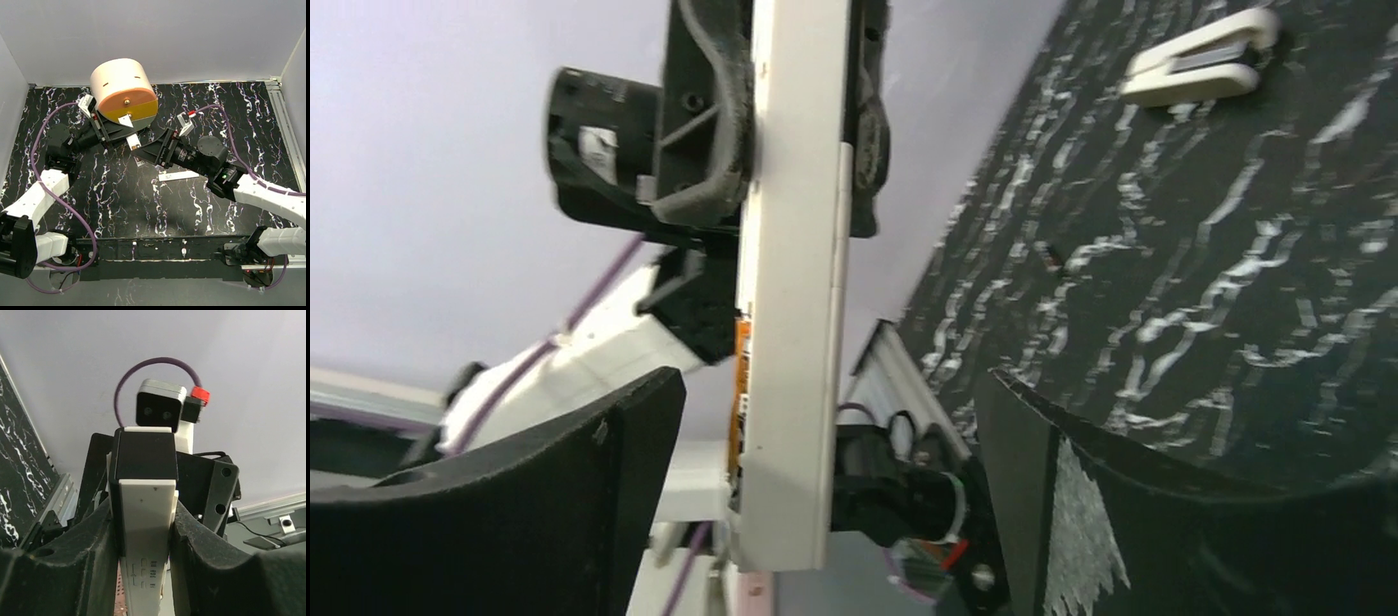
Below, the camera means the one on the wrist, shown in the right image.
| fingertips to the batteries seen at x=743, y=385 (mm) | 29 |
